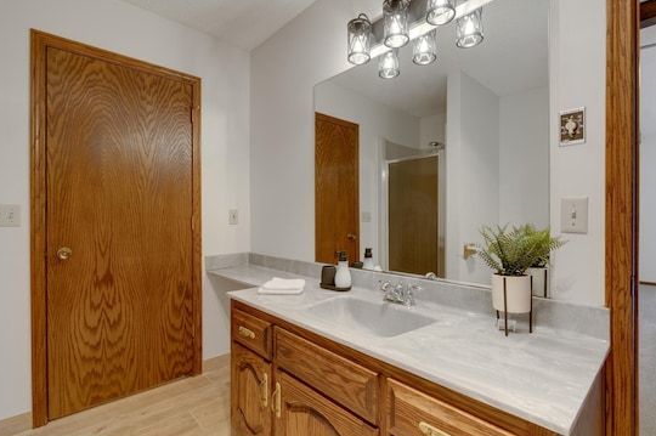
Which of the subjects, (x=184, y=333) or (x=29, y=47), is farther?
(x=184, y=333)

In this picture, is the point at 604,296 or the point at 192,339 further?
the point at 192,339

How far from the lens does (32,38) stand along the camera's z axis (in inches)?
70.7

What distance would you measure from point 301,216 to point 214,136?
37.4 inches

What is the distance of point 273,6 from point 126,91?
1.07 m

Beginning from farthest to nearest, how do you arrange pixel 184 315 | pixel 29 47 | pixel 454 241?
pixel 184 315, pixel 29 47, pixel 454 241

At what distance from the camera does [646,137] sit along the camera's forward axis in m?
5.10

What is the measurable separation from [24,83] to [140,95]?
0.55 metres

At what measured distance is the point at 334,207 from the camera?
204 centimetres

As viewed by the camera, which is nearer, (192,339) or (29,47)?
(29,47)

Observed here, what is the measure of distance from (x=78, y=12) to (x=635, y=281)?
2.93 m

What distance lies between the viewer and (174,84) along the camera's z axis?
2292 mm

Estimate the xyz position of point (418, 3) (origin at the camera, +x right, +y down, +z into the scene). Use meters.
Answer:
(0.42, -0.99, 1.51)

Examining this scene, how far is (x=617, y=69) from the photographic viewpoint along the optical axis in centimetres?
98

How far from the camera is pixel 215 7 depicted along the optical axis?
2.11 m

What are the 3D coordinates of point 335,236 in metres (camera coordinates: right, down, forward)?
(0.05, 0.11, 2.00)

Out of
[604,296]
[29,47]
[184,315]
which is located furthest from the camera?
[184,315]

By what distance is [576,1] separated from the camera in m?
1.07

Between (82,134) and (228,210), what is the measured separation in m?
1.00

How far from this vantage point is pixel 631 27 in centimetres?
97

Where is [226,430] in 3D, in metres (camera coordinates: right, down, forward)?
(-0.56, 1.17, 1.82)

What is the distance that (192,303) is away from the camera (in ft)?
7.82

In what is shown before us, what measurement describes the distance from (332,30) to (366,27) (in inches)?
13.8
